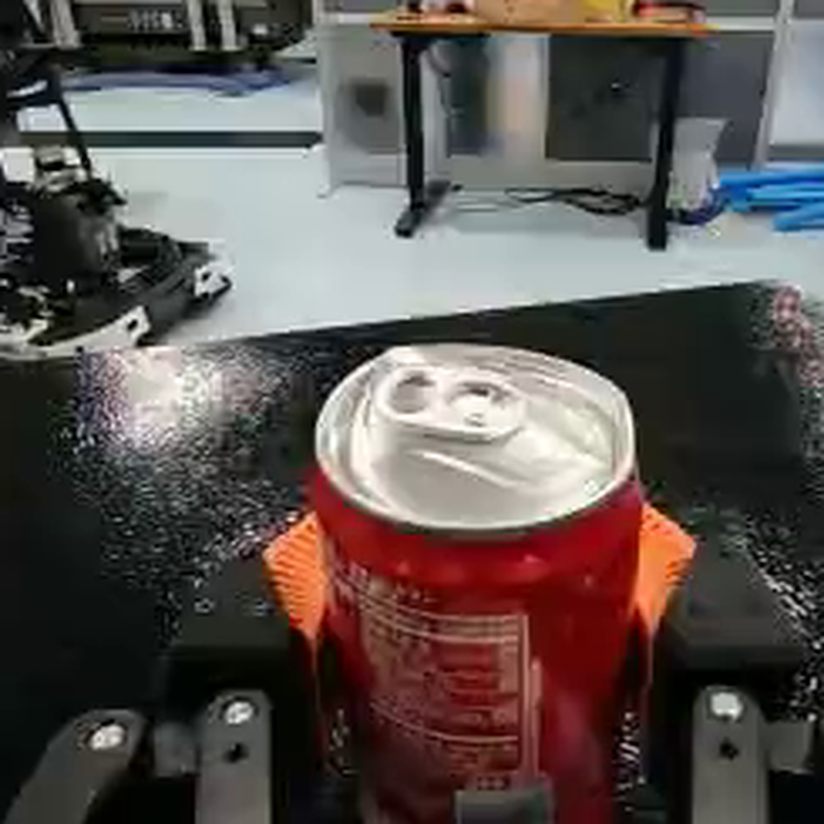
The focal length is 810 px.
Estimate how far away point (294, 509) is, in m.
0.275
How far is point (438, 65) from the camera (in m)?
3.090
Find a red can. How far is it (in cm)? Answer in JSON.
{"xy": [475, 499], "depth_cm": 12.1}
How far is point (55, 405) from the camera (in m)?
0.332
